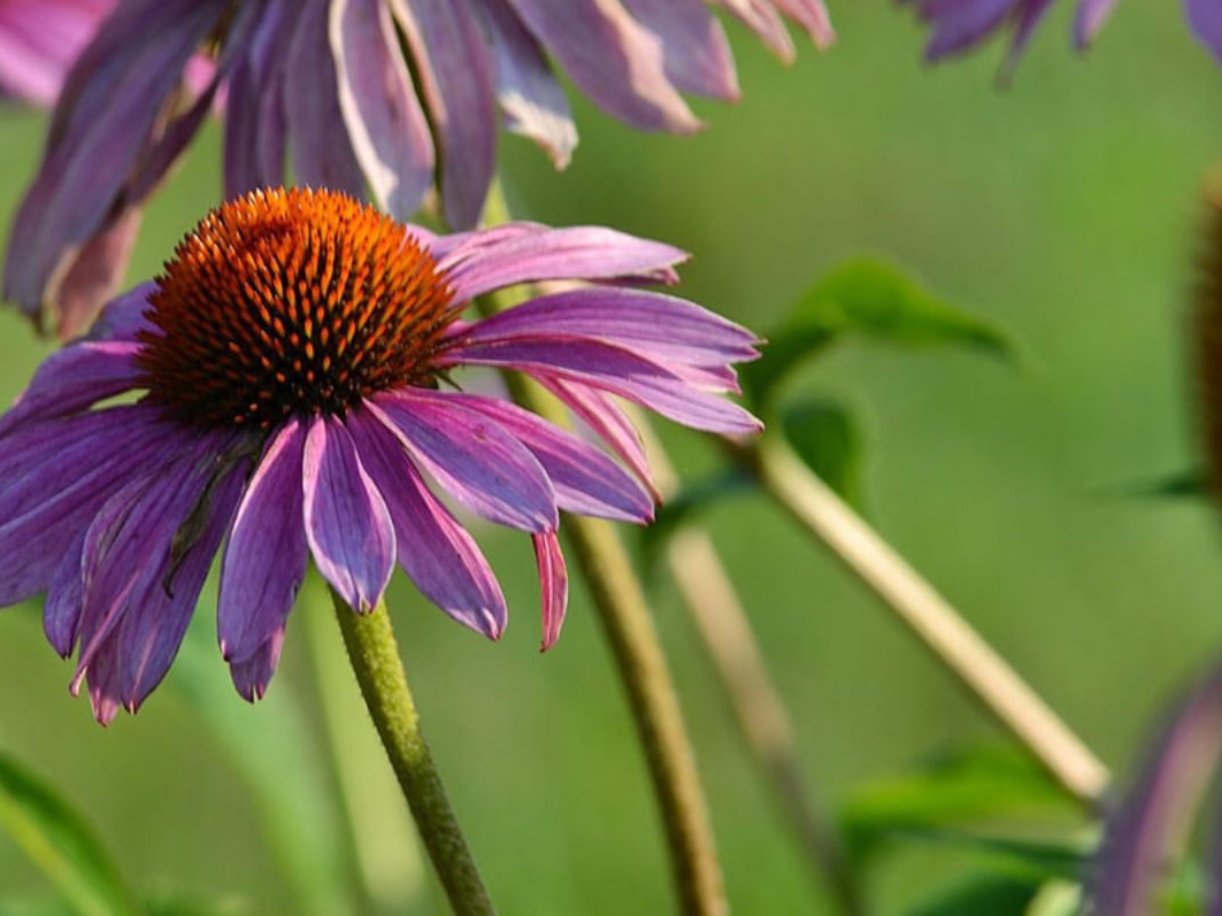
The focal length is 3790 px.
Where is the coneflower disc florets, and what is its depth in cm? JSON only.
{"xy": [291, 310], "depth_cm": 36.5}
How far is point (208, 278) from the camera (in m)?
0.376
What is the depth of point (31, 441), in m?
0.372
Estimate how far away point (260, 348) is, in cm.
36.8
